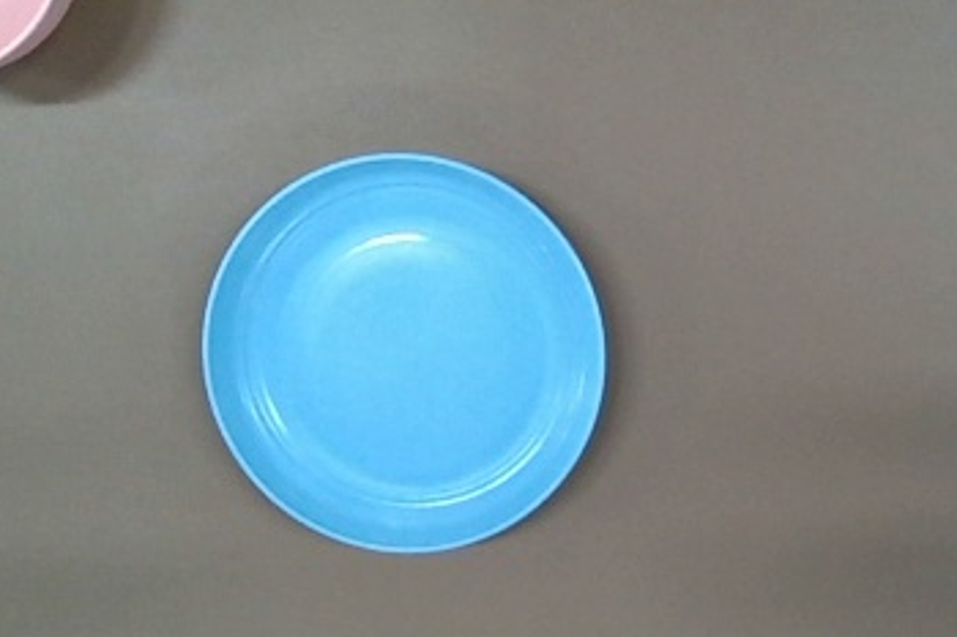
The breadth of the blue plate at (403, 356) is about 8 inches.
